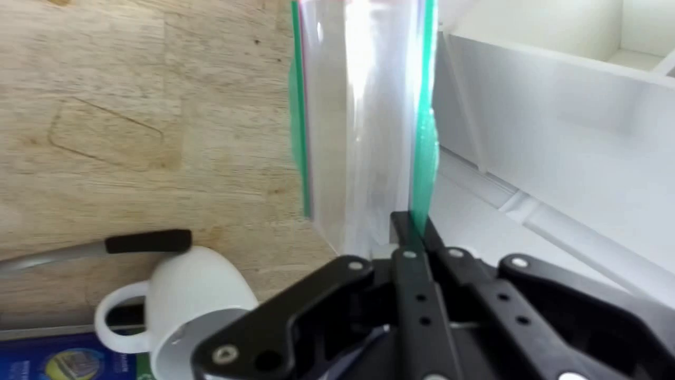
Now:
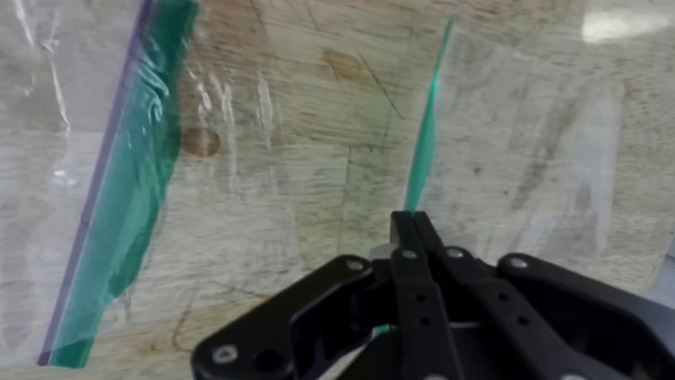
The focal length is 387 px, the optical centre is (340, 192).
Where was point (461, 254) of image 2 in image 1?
on the gripper
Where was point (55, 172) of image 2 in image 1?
out of view
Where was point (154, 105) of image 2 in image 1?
out of view
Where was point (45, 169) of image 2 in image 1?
out of view
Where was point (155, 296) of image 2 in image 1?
[29, 103]
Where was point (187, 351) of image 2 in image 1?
[58, 149]
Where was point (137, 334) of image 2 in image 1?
[17, 130]
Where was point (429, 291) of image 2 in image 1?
on the gripper
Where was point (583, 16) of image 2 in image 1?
out of view
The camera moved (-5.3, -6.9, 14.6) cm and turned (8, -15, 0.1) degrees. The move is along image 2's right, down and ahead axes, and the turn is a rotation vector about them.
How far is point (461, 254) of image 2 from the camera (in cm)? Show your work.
Match in image 1: it moves with the camera, so can't triangulate
Depth by eye ~ 12.7 cm
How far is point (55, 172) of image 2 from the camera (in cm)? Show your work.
Match in image 1: out of view, so can't triangulate
Depth by eye ~ 14.9 cm
